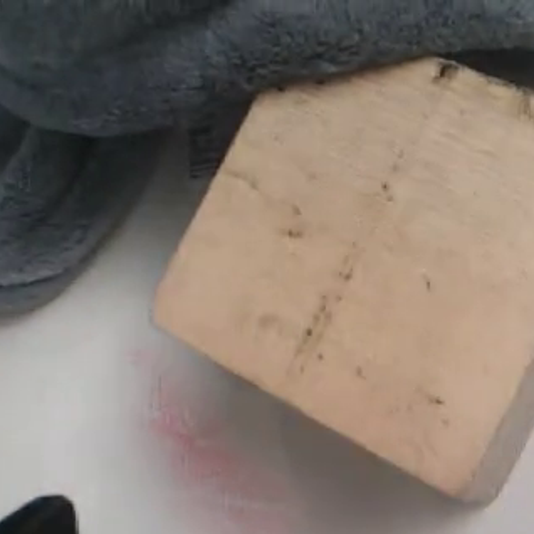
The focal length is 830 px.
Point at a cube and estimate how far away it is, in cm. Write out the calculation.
Location: (395, 269)
Opposite edges: (313, 418), (491, 78)
Size in the image = √((491 - 313)² + (418 - 78)²) = 384 px
True size ≈ 7.7 cm
Distance from the camera = focal length × true size / size in the image = 830 × 7.7 / 384 = 16.6 cm
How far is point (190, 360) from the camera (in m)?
0.269
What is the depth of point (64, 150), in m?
0.250
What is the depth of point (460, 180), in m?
0.165
